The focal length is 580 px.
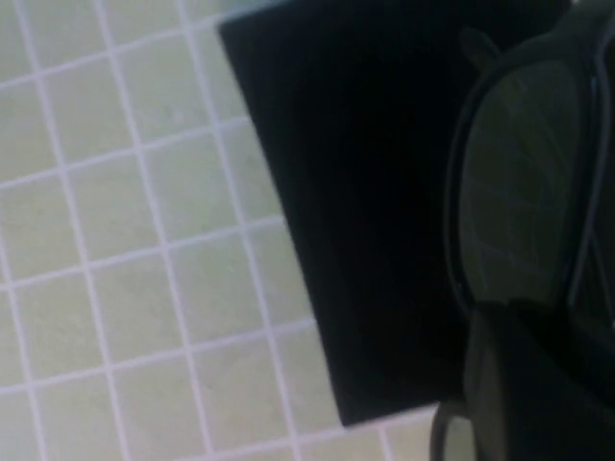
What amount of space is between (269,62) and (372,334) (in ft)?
0.440

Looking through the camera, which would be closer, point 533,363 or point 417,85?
point 533,363

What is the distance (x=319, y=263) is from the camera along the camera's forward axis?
0.881 ft

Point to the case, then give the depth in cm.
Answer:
(356, 210), 26.3 cm

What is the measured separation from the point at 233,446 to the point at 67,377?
8.5 centimetres

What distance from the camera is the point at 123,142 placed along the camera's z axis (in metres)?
0.285

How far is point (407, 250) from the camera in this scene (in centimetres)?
25.8

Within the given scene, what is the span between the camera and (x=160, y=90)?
0.951ft

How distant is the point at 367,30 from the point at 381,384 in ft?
0.522

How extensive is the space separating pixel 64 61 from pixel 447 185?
197 millimetres

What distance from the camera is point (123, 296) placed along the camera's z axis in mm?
279

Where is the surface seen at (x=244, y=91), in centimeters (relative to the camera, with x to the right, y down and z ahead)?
(-2.9, -7.2, 27.7)

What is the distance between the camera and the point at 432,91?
25.7 cm

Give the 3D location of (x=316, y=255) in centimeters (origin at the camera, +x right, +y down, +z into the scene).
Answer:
(0.5, 0.6, 26.8)

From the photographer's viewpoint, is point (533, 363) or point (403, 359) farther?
point (403, 359)

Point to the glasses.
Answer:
[519, 202]

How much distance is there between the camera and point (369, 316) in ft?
0.865

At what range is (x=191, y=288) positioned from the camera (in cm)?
27.7
